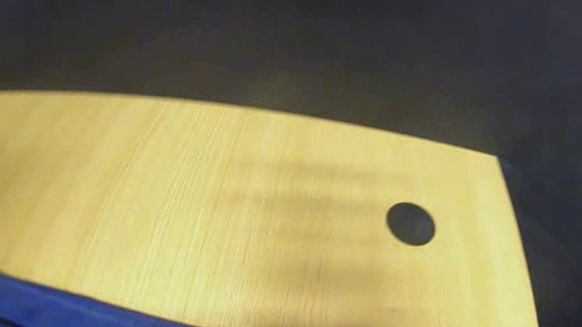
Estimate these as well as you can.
(1) I'm trying to figure out if the spot at pixel (x=159, y=71) or the spot at pixel (x=203, y=267) is closer to the camera. Which?
Solution: Should be the spot at pixel (x=203, y=267).
(2) Please tell me the depth of the spot at pixel (x=356, y=323) as seen from the camera.
Solution: It's 25.9 cm away.
(3) Tell me how far into the scene the spot at pixel (x=109, y=268) sits, measured from the camera.
Solution: Close to 27.2 cm.
(4) Can you tell me whether the spot at pixel (x=432, y=271) or the spot at pixel (x=192, y=177) is closer to the camera?
Solution: It's the spot at pixel (x=432, y=271).
(5) What distance separates the spot at pixel (x=575, y=249) from the camera?
Solution: The camera is 36.3 cm from the spot at pixel (x=575, y=249).
(6) If I drew a straight line from the spot at pixel (x=432, y=271) to the spot at pixel (x=356, y=323), how long would it be?
Solution: About 9.1 cm, straight-line.
